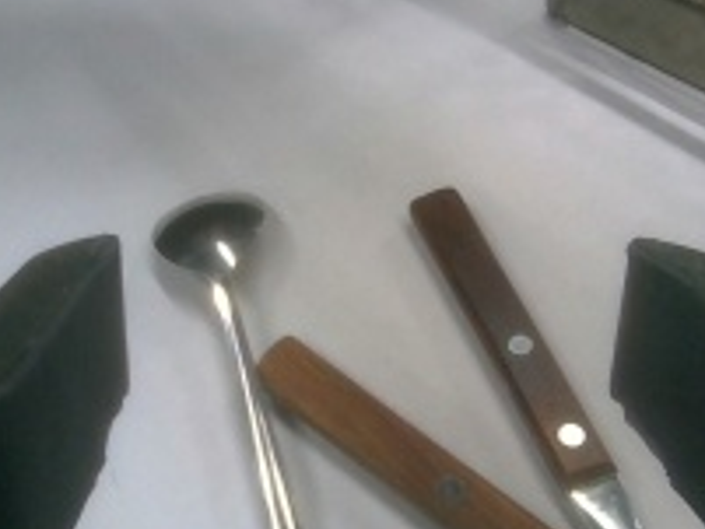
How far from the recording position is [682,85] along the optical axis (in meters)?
0.267

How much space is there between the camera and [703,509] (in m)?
0.090

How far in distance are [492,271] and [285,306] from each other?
61 mm

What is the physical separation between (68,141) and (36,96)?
3.9 centimetres

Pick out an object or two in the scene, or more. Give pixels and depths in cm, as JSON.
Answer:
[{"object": "wooden-handled knife", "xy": [520, 369], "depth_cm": 19.6}, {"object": "metal spoon", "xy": [236, 320], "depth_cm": 22.0}]

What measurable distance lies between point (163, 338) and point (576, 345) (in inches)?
4.63

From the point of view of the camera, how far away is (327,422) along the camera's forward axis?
191mm

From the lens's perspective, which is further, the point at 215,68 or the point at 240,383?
the point at 215,68

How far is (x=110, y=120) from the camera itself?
0.972 feet

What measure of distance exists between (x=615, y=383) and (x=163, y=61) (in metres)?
0.260

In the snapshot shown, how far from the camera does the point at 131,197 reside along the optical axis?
266 millimetres

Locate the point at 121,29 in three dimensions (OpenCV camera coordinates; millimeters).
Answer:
(-106, -107, 337)

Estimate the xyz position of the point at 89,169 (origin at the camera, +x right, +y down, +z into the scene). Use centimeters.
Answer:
(-9.9, -3.6, 27.9)

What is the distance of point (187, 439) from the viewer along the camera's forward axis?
0.203 metres

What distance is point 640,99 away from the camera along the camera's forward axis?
0.873ft

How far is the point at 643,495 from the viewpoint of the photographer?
0.598 ft

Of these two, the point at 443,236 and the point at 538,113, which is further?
the point at 538,113

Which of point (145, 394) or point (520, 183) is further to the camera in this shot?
point (520, 183)
